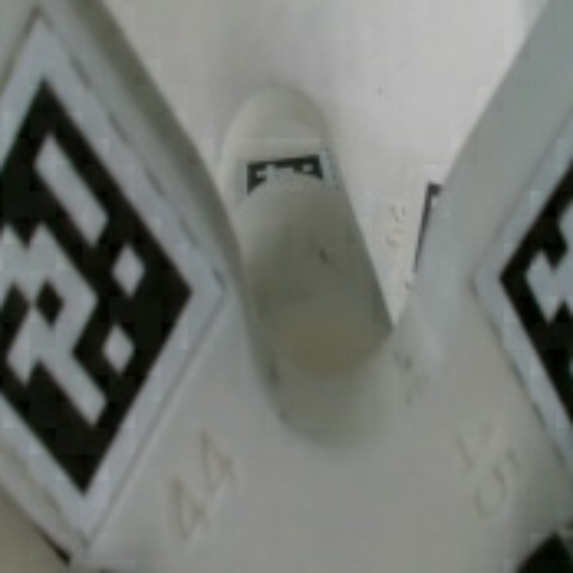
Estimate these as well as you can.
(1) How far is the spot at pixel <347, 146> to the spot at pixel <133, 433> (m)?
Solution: 0.131 m
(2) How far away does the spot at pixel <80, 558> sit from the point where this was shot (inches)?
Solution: 2.6 in
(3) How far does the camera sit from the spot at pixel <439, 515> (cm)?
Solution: 7.0 cm
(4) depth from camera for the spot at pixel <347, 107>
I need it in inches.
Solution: 7.2 in
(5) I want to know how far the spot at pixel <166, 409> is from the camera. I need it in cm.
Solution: 6.3 cm
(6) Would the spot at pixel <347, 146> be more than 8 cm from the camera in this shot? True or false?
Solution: True
